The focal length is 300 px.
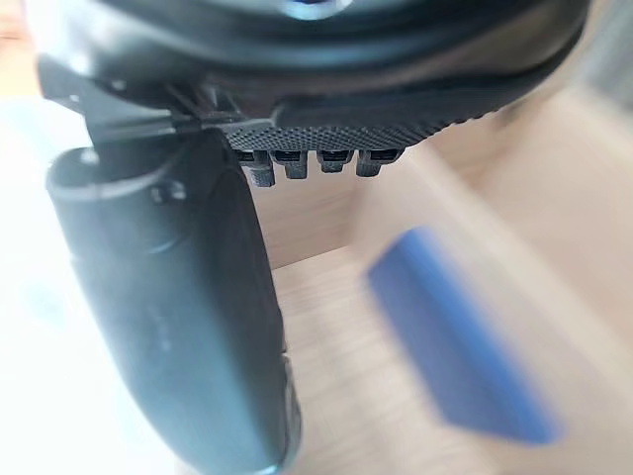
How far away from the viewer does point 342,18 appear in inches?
1.70

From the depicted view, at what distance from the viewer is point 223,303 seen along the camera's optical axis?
60mm

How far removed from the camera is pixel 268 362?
76 millimetres

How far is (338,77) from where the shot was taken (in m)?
0.047

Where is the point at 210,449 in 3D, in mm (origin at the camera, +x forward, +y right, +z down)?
(78, -29, 54)

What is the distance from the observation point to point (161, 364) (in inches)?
2.45

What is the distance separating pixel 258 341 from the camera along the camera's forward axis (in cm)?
7.1

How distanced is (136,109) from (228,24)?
20 mm

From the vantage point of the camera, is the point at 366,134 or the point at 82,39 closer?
the point at 82,39

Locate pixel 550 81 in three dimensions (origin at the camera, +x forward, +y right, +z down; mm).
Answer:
(526, 401, -277)

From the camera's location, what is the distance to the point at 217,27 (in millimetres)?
41

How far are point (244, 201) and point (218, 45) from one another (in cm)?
2.9

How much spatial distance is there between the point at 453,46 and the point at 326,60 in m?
0.019

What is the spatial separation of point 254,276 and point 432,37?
0.055 metres

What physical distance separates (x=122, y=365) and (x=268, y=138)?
5.8 centimetres

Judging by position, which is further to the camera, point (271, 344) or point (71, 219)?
point (271, 344)

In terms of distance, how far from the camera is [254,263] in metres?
0.068

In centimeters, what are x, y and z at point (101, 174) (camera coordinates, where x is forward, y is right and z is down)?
(4.6, -3.3, -1.0)

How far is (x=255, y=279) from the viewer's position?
68 mm

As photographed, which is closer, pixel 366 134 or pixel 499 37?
pixel 499 37
